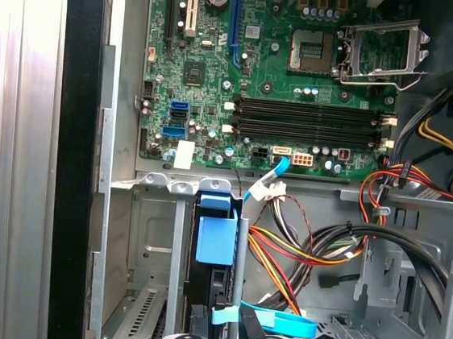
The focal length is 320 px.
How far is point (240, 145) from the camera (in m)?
0.310
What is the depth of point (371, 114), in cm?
29.9
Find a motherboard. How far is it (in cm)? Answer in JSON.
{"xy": [255, 82], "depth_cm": 30.6}
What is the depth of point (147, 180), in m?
0.176
